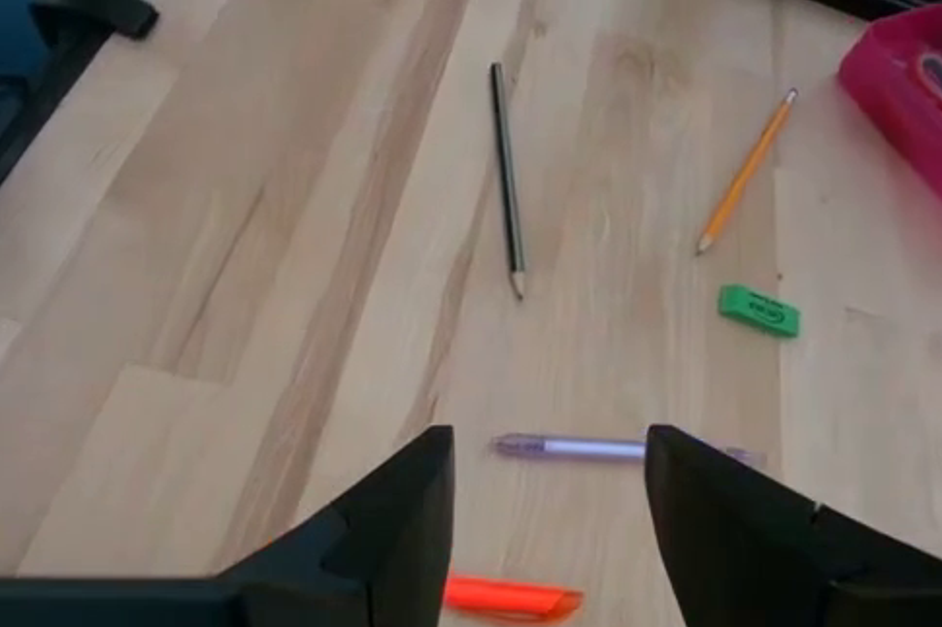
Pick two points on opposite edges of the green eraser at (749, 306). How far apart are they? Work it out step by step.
True span ≈ 5.1 cm
Endpoints: (719, 295), (799, 325)
Span in pixels = √((799 − 719)² + (325 − 295)²) = 85 px
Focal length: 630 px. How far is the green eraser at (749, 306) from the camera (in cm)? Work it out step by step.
Depth = focal length × true span / span in pixels = 630 × 5.1 / 85 = 37.8 cm
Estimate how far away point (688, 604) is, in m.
0.089
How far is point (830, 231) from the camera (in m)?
0.417
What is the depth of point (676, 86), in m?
0.444
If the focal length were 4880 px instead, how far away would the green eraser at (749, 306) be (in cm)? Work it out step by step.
Depth = focal length × true span / span in pixels = 4880 × 5.1 / 85 = 292.8 cm
